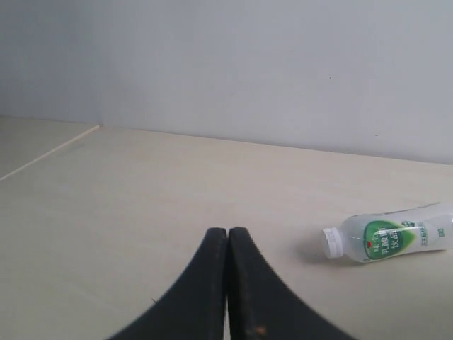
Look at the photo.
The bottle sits 46.2 centimeters from the camera.
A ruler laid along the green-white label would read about 6.5 centimeters.
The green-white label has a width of 4.6 centimeters.
